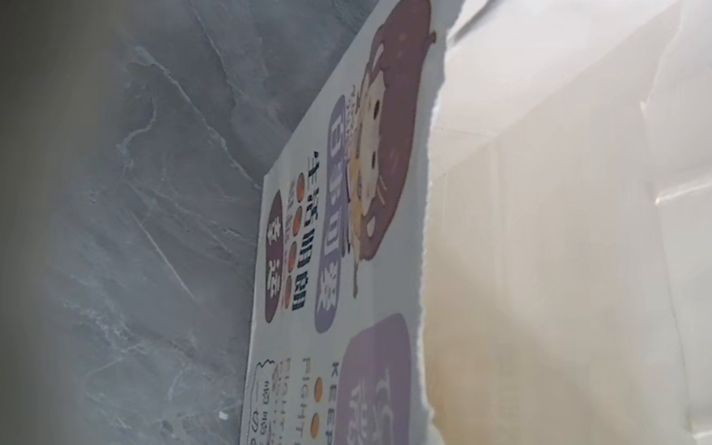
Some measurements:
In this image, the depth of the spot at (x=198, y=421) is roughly 34.2 centimetres.
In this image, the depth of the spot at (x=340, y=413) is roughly 14.9 centimetres.
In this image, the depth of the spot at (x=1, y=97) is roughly 36.8 centimetres.
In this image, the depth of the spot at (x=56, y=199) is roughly 35.8 centimetres.
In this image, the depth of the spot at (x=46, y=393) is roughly 33.0 centimetres.
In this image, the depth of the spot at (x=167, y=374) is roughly 34.5 centimetres.
